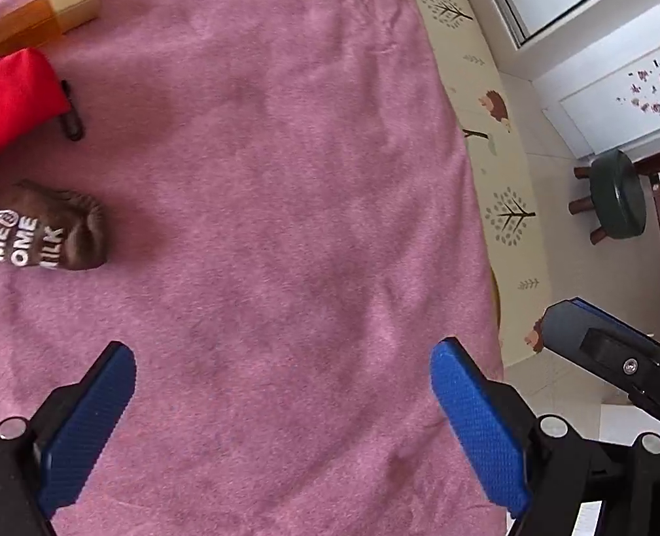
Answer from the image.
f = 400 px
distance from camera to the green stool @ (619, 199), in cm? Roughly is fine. 116
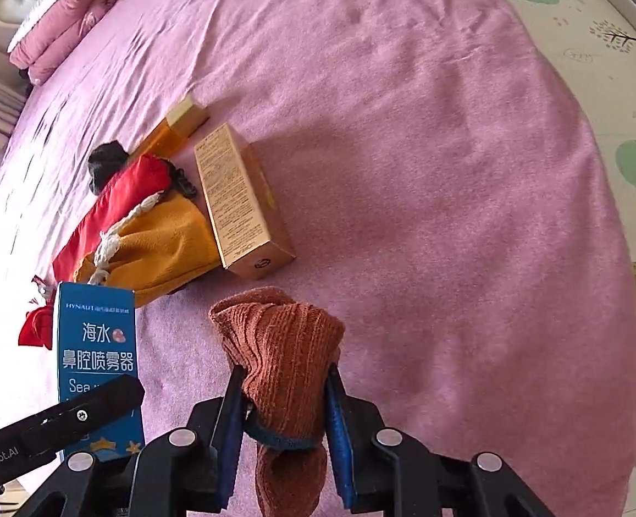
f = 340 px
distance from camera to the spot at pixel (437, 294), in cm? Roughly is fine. 19
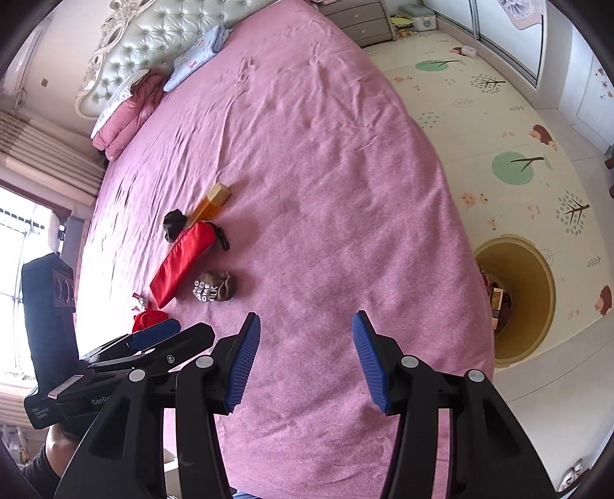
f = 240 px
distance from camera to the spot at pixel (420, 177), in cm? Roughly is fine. 27
